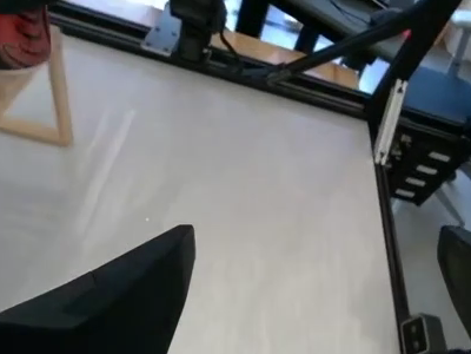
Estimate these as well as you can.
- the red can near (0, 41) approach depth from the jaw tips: 7.6 inches
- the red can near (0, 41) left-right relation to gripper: left
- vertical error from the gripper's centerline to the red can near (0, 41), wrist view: up by 2.0 inches
